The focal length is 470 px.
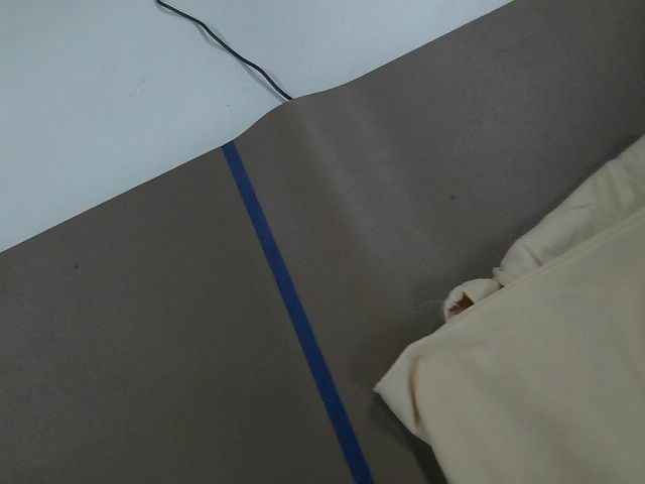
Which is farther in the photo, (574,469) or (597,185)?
(597,185)

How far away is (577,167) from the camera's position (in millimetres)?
293

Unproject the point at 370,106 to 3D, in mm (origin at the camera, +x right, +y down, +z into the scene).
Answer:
(34, -98, 332)

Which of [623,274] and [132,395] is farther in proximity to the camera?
[132,395]

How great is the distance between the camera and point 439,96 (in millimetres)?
325

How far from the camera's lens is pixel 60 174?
0.486 m

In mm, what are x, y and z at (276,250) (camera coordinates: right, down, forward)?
(-31, 4, 310)

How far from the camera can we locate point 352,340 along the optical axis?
28.3 cm

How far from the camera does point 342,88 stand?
34.1 cm

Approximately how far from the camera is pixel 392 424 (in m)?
0.266

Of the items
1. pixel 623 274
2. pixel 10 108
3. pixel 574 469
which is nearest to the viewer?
pixel 574 469

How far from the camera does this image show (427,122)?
320mm

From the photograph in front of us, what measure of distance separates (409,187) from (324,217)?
6.0cm

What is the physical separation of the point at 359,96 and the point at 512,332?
0.190m

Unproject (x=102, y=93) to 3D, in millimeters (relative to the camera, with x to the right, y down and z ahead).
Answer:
(-242, -166, 514)

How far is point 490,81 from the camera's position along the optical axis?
1.055ft

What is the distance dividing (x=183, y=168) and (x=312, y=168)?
0.319ft

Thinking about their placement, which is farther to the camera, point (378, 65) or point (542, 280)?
point (378, 65)

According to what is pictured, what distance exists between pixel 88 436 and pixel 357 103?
283 mm

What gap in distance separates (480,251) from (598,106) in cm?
12.5

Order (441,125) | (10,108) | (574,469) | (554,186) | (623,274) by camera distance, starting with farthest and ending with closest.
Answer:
1. (10,108)
2. (441,125)
3. (554,186)
4. (623,274)
5. (574,469)

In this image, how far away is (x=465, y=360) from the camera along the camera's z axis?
257 mm

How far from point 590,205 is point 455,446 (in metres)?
0.160
